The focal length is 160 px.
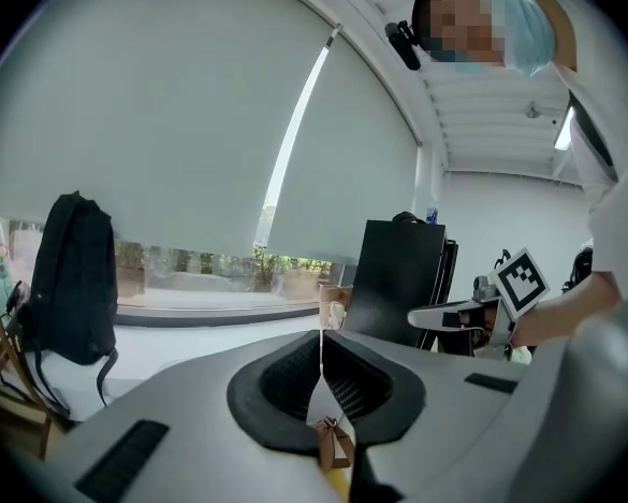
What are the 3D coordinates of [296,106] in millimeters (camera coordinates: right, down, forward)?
(-90, -724, 643)

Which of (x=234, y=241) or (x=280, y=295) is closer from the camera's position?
(x=234, y=241)

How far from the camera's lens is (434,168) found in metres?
1.702

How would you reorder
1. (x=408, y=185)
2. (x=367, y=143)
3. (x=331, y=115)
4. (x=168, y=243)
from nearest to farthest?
(x=168, y=243)
(x=331, y=115)
(x=367, y=143)
(x=408, y=185)

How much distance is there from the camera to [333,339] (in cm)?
9.3

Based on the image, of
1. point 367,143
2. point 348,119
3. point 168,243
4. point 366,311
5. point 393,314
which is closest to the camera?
point 168,243

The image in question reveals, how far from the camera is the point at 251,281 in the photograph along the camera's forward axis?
892mm

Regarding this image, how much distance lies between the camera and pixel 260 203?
2.215ft

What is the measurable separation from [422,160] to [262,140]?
7.154 feet

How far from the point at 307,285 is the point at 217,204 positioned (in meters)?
0.833

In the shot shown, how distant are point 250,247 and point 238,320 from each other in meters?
0.384

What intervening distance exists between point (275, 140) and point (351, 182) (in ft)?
1.807

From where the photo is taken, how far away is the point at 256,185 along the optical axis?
641 mm

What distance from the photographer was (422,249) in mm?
553

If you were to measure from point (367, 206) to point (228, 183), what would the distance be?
0.947m

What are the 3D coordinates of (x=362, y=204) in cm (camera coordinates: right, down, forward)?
(34.5, -33.5, 109.8)

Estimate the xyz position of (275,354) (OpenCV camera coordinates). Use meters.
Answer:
(-0.020, 0.053, 0.074)

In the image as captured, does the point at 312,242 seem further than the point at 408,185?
No

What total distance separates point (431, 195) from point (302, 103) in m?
1.819

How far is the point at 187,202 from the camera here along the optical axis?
1.577 ft

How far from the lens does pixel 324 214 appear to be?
2.907ft

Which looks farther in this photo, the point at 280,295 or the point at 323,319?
the point at 280,295

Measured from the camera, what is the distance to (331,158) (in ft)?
2.758
